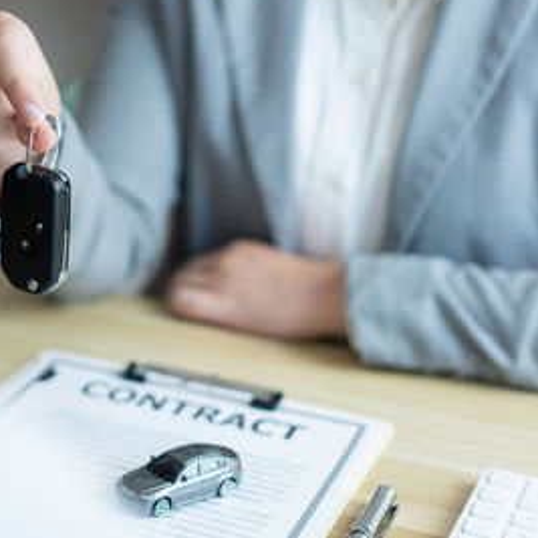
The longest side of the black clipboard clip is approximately 0.10 meters.
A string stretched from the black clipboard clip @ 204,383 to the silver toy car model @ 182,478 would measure 0.16 meters.
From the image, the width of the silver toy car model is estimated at 0.03 meters.
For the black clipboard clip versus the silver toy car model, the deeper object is the black clipboard clip.
